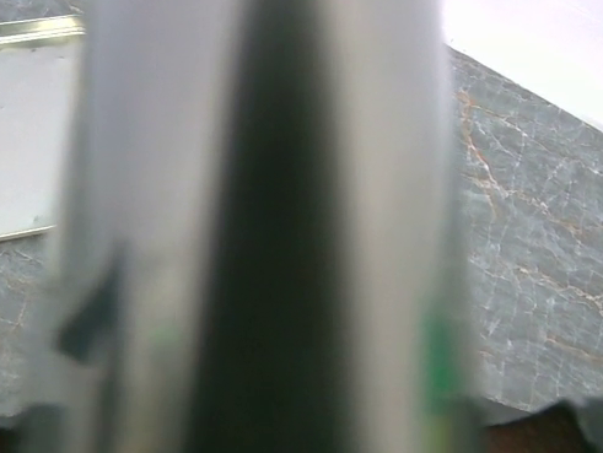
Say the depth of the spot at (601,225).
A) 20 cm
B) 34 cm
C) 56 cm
B) 34 cm

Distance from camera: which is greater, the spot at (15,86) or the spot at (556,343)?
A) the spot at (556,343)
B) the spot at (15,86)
B) the spot at (15,86)

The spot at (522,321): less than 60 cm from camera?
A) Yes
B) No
A) Yes

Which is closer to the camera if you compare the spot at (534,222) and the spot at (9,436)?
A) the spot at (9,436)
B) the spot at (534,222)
A) the spot at (9,436)

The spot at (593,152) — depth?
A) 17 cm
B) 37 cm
B) 37 cm

